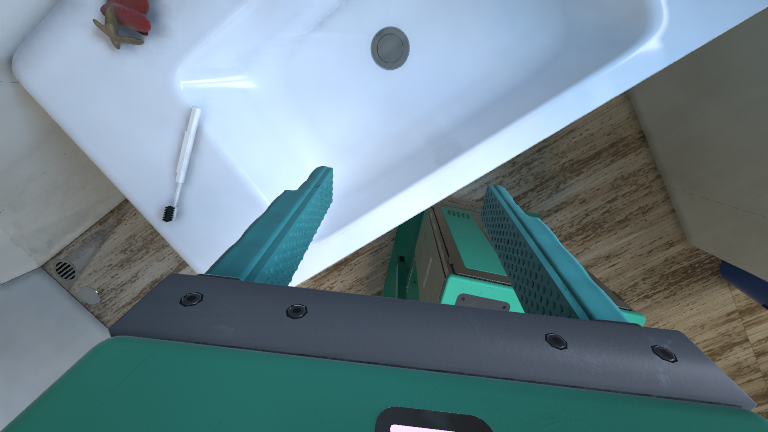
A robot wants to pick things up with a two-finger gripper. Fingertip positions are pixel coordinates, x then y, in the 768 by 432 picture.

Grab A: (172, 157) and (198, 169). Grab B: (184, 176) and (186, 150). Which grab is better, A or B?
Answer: A

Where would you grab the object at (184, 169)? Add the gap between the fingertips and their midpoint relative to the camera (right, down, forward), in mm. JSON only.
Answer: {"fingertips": [[173, 162], [195, 172]], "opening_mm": 33, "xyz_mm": [-293, -71, 468]}

